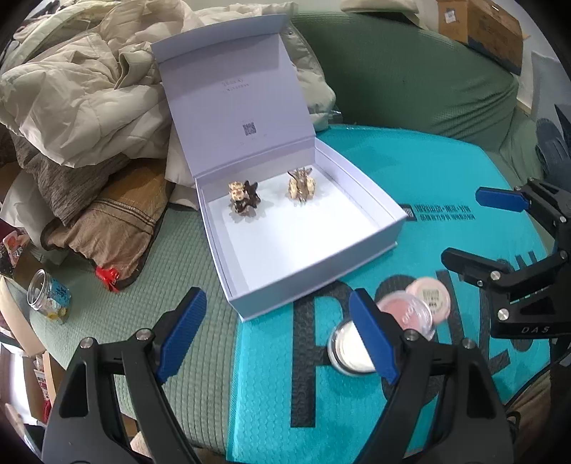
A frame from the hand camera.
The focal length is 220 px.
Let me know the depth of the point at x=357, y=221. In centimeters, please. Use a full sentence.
From the viewpoint of this photo, the point at x=357, y=221 is 29.8 centimeters away.
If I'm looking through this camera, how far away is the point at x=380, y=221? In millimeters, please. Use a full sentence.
The point at x=380, y=221 sits 280 millimeters from the camera.
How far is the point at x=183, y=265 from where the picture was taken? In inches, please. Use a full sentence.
The estimated depth of the point at x=183, y=265 from the camera is 11.5 inches.
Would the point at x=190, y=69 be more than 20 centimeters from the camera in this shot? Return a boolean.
True
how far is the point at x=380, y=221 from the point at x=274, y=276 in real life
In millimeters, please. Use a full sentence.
The straight-line distance between the point at x=274, y=276 and the point at x=380, y=221 is 161 millimeters.
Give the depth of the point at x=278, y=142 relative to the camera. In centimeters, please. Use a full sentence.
From the viewpoint of this photo, the point at x=278, y=142 is 34.3 centimeters away.
